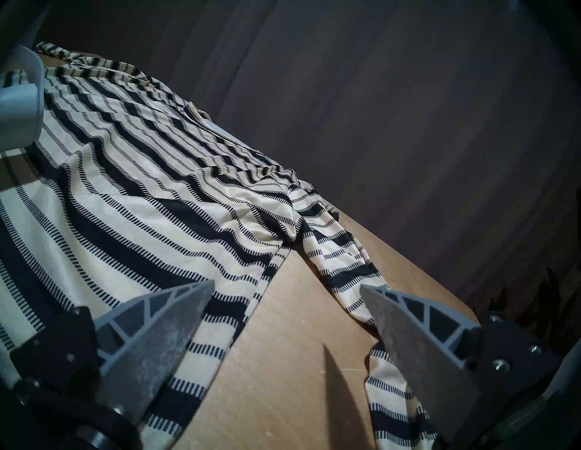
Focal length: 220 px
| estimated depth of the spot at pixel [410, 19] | 27.2 in |
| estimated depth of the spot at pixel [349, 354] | 5.8 in |
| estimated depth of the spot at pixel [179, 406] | 3.0 in |
